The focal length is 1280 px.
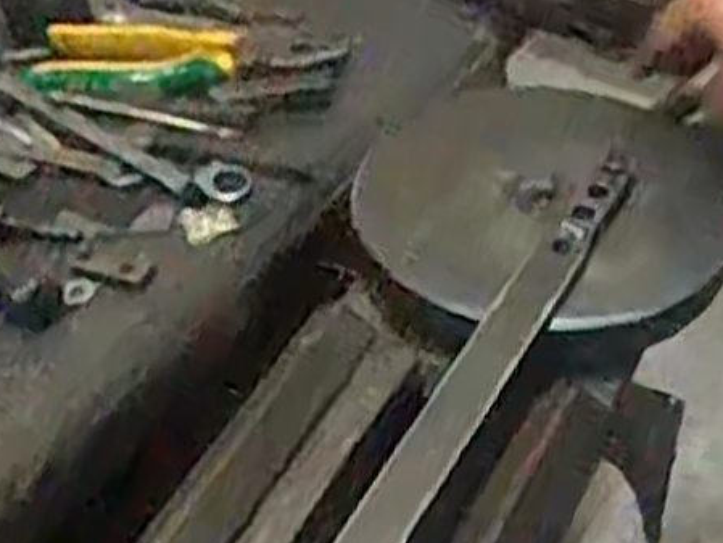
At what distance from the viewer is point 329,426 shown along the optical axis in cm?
57.2

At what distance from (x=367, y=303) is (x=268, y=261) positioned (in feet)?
0.197

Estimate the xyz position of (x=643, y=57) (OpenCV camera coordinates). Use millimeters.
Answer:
(156, -118, 707)

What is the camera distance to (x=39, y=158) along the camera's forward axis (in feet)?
2.427

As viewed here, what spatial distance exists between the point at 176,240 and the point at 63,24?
0.201 metres

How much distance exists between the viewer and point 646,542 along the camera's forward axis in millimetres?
702

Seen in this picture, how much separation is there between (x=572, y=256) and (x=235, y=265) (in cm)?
17.6

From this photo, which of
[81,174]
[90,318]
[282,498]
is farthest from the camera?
[81,174]

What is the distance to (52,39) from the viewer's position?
797 mm

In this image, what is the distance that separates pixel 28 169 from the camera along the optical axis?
73.5 centimetres

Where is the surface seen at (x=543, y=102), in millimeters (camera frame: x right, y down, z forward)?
(104, -96, 730)

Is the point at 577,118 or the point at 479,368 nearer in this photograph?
the point at 479,368

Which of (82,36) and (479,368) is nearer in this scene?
(479,368)

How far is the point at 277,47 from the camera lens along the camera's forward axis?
30.77 inches

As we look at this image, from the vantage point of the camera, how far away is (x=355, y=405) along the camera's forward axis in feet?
1.912

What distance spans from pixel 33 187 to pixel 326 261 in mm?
179

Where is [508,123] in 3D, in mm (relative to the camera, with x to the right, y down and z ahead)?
(86, -87, 752)

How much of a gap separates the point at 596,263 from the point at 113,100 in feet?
1.014

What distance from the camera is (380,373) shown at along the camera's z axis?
60.2 centimetres

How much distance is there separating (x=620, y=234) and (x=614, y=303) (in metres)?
0.035

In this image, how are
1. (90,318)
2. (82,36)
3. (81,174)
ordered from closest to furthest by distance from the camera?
1. (90,318)
2. (81,174)
3. (82,36)

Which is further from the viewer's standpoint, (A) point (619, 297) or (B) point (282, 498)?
(A) point (619, 297)

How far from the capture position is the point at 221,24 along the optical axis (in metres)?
0.807
